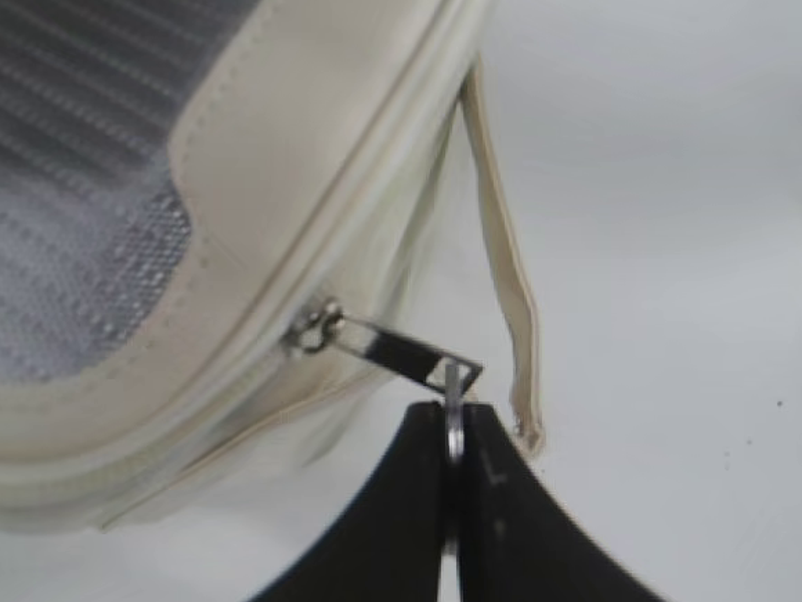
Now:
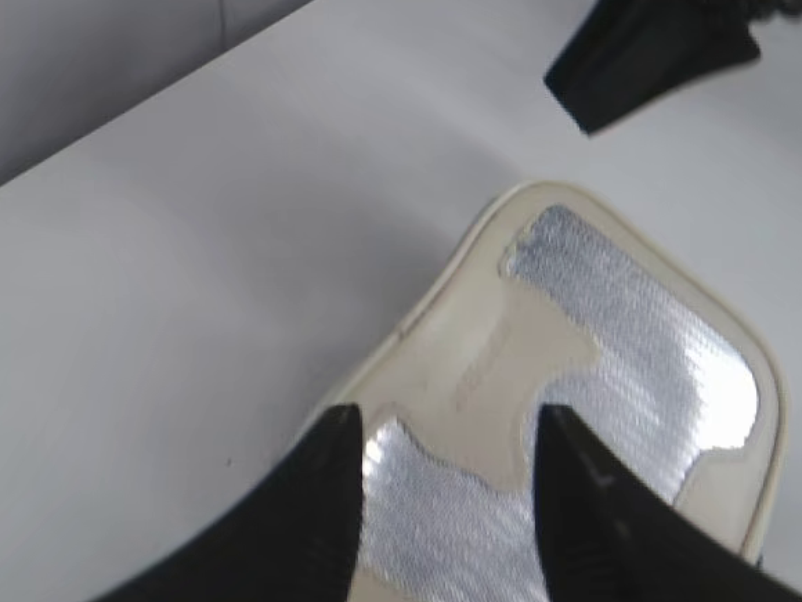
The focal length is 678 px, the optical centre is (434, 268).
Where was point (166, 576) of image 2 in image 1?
on the gripper
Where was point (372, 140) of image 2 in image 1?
out of view
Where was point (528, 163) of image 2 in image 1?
out of view
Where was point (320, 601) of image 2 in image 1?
on the gripper
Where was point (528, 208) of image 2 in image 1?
out of view
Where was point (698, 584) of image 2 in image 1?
on the gripper
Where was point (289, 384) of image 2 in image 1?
out of view
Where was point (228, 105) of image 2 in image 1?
out of view
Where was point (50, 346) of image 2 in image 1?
out of view
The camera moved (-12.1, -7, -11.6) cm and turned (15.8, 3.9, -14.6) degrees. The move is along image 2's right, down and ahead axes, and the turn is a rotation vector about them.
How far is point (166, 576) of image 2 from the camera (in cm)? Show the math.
In image 1: it moves with the camera, so can't triangulate
Depth by eye ≈ 6.9 cm
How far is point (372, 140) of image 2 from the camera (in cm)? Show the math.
In image 1: out of view, so can't triangulate
Depth by eye ≈ 47.9 cm
